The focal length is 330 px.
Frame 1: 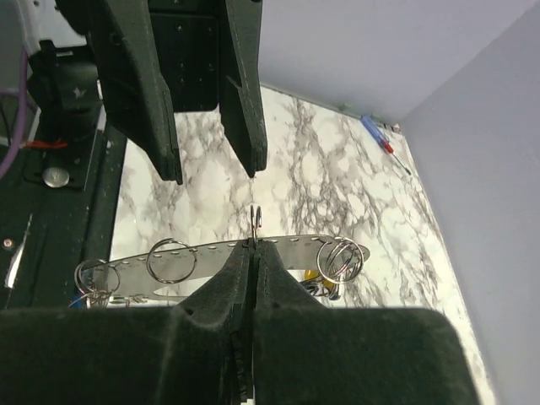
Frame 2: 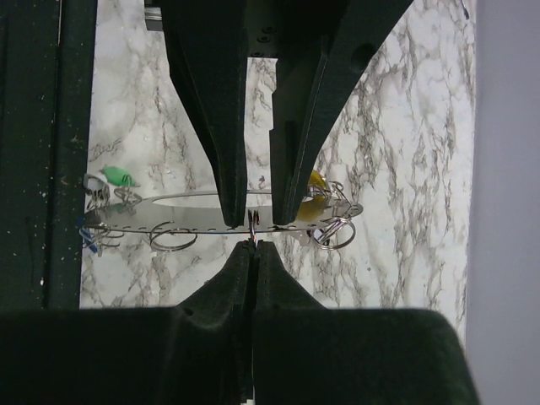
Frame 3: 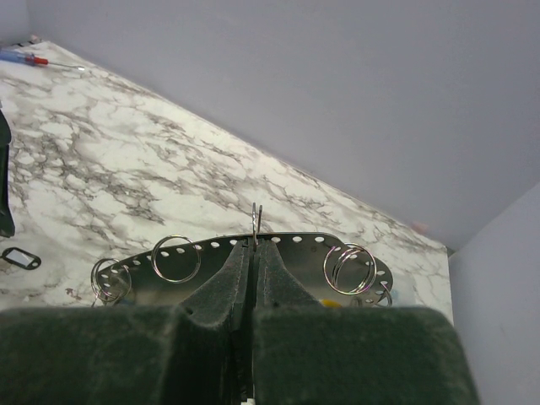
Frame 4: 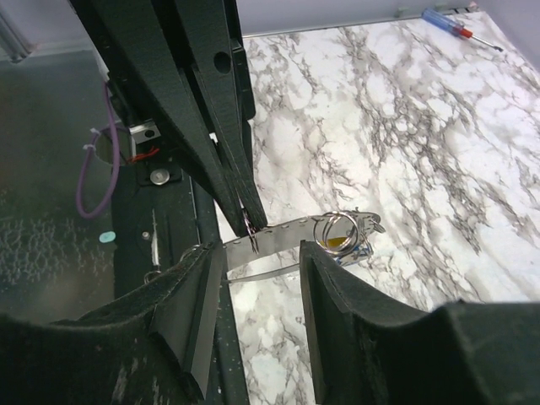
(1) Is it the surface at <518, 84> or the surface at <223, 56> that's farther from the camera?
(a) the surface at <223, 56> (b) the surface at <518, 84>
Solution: b
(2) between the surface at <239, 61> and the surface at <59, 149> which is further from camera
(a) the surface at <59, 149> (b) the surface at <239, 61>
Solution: a
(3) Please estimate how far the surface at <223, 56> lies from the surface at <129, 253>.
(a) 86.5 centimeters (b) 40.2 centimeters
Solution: b
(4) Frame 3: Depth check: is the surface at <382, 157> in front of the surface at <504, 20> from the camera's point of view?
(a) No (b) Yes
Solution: a
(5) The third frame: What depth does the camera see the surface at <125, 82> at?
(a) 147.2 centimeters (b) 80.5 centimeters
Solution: b
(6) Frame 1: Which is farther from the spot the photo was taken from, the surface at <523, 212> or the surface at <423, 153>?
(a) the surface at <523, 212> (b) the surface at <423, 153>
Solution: b
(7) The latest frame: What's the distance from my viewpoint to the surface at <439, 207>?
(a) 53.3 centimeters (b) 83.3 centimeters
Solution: a
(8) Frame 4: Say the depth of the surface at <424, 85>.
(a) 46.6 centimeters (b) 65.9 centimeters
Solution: b
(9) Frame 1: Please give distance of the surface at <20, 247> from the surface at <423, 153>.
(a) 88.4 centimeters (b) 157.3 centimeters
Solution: a
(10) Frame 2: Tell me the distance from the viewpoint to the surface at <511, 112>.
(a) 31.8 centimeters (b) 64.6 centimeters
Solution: b
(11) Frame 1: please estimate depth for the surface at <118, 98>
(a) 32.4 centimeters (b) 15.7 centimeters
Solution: b
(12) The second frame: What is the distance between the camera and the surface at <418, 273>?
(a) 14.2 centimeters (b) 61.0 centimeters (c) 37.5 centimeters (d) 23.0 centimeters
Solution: b
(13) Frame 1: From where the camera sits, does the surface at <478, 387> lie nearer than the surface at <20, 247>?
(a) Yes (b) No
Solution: b
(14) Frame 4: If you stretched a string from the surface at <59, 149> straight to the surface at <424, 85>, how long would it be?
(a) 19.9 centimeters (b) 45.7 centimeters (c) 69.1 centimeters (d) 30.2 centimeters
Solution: c
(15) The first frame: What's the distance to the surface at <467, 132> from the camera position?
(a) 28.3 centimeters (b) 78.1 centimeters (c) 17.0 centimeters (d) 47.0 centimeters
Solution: b
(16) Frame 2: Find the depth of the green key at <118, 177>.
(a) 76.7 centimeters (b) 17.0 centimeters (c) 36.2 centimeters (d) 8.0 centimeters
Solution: c
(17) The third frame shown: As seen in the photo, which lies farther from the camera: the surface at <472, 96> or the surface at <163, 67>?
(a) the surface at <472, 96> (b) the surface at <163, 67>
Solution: b
